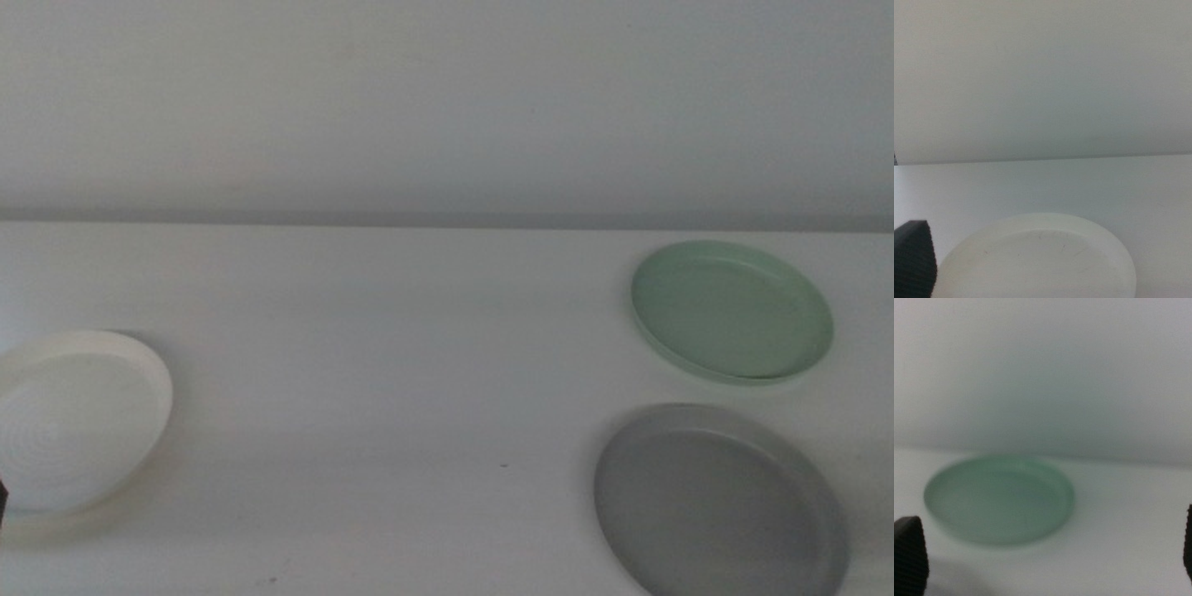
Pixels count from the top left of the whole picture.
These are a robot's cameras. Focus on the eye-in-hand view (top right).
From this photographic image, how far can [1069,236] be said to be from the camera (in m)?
0.41

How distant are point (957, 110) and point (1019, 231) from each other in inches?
10.50

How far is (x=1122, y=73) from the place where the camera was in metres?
0.57

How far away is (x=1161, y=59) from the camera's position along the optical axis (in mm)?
562

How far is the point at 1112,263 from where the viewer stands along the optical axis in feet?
1.21

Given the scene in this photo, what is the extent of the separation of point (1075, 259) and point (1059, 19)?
34.1 centimetres

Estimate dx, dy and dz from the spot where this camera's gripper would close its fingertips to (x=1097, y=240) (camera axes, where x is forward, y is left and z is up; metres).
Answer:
(0.276, -0.046, -0.068)

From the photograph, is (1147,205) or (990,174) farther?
(990,174)

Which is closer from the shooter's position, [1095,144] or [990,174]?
[990,174]

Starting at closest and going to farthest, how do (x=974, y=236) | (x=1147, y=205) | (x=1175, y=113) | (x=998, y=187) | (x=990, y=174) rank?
(x=974, y=236)
(x=1147, y=205)
(x=998, y=187)
(x=990, y=174)
(x=1175, y=113)

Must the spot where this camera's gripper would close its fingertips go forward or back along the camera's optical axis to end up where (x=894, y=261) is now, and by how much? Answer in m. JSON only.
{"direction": "back", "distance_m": 0.028}

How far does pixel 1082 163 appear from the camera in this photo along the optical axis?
0.57m

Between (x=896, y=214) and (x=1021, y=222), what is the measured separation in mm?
166

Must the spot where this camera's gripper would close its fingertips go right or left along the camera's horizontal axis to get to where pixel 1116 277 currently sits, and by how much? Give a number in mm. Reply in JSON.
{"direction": "right", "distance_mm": 58}

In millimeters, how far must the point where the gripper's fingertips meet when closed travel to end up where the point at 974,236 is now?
307

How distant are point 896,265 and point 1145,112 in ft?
1.82

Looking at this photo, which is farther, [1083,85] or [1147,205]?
[1083,85]

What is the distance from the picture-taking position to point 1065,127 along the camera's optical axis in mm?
615

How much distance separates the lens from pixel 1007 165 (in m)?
0.58

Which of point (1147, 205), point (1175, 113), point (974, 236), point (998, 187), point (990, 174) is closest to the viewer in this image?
point (974, 236)

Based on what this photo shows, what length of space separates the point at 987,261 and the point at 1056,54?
321mm

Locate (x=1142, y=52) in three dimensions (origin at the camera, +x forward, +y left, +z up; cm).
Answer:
(55.9, -15.1, 14.6)

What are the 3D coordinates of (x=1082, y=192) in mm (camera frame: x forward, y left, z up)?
(494, -53, -58)

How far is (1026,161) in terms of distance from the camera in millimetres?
640

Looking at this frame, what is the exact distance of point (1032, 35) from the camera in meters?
0.55

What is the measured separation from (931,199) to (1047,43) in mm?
275

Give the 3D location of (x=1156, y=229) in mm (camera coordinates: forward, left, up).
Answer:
(412, -127, -91)
